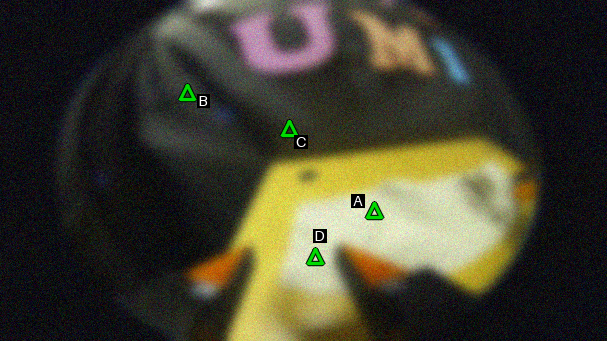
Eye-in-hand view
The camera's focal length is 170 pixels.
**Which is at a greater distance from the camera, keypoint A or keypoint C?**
keypoint C

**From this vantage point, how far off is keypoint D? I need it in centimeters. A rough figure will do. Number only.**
21

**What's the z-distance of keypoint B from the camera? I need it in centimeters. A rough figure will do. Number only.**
36

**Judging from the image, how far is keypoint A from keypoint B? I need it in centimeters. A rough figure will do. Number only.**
62

